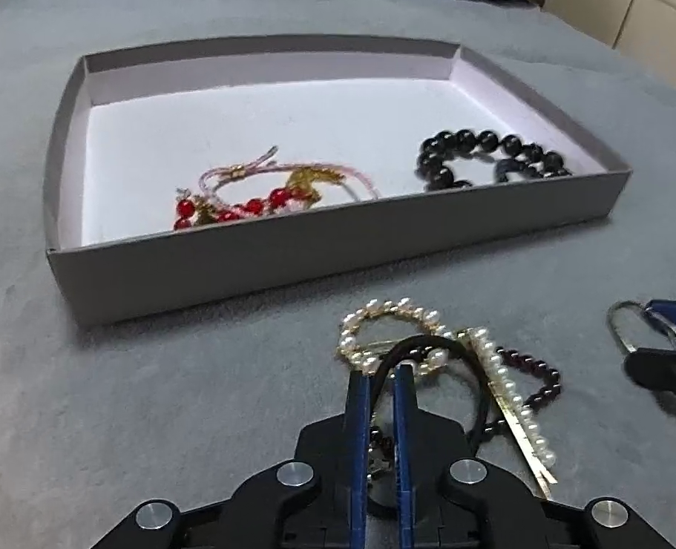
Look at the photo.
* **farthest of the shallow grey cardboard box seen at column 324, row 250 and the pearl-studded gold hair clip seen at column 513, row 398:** The shallow grey cardboard box
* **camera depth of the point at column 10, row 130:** 230 mm
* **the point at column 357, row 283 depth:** 178 mm
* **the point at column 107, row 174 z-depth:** 205 mm
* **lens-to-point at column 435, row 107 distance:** 312 mm
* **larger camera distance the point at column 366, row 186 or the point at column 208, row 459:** The point at column 366, row 186
